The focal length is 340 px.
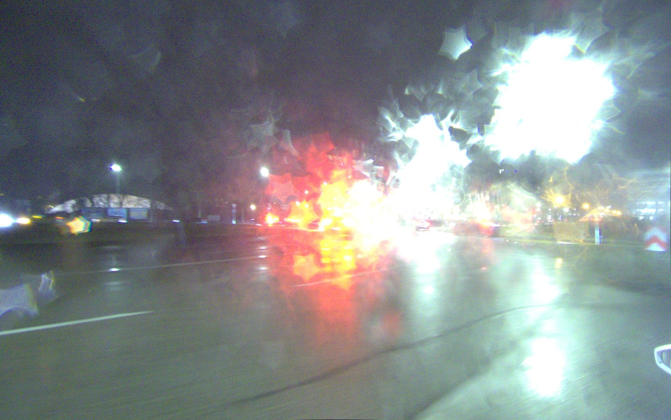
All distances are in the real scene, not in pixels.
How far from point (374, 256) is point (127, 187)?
85262 millimetres

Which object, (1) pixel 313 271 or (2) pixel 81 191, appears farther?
(2) pixel 81 191

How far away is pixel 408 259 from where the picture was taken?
1068 centimetres

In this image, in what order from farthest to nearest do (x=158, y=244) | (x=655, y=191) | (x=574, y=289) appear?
(x=158, y=244) > (x=655, y=191) > (x=574, y=289)

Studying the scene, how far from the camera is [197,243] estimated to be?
14245 mm

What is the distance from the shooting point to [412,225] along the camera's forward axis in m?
43.5

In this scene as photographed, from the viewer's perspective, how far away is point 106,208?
65153 millimetres

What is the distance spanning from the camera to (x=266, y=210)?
59072mm

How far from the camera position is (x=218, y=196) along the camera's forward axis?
69.5 metres

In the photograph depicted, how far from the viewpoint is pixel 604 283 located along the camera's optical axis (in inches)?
314

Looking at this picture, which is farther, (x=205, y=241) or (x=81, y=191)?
(x=81, y=191)

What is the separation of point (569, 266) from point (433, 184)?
121ft

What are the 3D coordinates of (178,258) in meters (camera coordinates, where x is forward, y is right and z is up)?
(10.12, -4.69, -1.29)

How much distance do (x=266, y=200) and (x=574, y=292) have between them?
5490 centimetres

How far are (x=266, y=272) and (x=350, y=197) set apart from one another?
4249cm

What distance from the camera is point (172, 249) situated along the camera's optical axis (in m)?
12.3

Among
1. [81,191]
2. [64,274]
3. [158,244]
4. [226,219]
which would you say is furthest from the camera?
[81,191]

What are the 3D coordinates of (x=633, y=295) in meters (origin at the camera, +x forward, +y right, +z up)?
(6.59, 5.66, -1.52)

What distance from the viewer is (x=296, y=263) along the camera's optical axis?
31.3 ft

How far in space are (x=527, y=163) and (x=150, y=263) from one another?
61.8 feet

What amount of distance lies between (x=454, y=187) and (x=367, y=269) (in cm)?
4006

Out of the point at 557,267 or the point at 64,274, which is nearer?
the point at 64,274

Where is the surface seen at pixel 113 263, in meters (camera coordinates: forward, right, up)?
(9.00, -5.88, -1.28)
